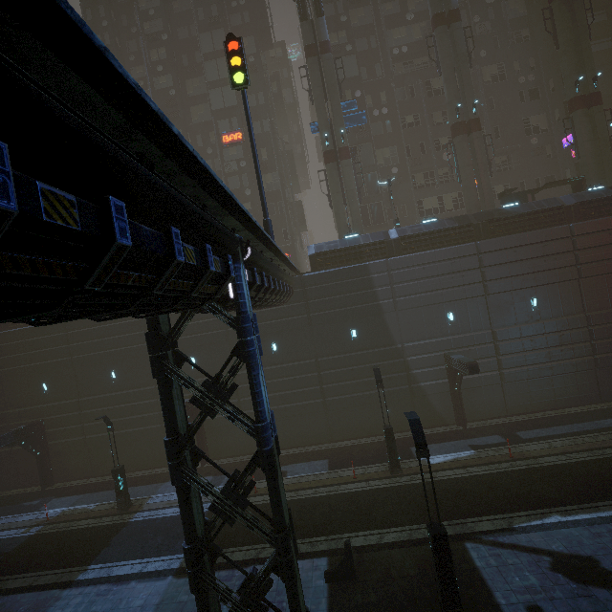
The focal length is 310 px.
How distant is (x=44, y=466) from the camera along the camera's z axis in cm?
2250

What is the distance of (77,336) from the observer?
22.6 meters

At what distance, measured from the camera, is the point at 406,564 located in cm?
1084

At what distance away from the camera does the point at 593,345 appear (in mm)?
20094

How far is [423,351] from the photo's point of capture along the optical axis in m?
20.8

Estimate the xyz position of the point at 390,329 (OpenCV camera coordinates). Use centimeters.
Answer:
(586, 162, 2117)

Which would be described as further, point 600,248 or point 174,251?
point 600,248

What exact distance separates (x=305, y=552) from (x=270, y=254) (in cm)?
1215

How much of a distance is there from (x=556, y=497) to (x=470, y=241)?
14905mm

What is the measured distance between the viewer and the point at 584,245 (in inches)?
789

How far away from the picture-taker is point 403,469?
54.4 ft

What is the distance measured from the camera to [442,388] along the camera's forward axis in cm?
2073

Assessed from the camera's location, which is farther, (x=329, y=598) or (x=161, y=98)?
(x=161, y=98)

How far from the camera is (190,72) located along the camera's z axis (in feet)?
109

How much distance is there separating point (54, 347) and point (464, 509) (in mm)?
27849

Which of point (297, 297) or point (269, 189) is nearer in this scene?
point (297, 297)

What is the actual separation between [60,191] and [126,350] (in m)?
22.7

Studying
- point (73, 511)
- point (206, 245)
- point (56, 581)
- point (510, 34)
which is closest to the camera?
point (206, 245)

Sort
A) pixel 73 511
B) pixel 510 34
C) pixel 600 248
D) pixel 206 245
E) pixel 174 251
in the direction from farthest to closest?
pixel 510 34 → pixel 600 248 → pixel 73 511 → pixel 206 245 → pixel 174 251

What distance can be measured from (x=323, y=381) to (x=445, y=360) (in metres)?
8.32

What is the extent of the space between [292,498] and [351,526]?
12.6ft

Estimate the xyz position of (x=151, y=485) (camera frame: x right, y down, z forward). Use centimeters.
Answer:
(-1008, 1170, 1997)

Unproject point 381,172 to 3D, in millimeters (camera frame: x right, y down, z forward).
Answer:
(7846, -13943, 31984)
